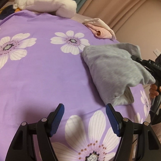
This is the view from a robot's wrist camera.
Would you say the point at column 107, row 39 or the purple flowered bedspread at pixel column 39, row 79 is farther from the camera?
The point at column 107, row 39 is further.
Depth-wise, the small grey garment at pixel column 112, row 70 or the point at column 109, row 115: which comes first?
Going with the point at column 109, row 115.
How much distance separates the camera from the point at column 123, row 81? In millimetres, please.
166 millimetres from the camera.
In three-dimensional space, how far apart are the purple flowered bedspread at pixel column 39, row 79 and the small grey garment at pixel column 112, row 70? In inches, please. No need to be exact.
They're about 8 inches apart.
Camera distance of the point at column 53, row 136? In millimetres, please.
It's about 117 millimetres away.
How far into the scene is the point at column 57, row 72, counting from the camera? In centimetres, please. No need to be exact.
Close to 21 centimetres.
